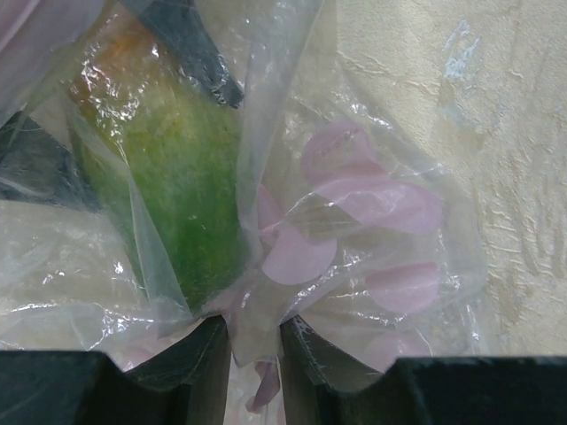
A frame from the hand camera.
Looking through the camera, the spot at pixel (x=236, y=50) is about 162mm away.
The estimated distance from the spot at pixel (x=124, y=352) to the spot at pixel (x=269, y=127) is 125mm.
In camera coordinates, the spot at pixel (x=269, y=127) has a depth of 166mm.
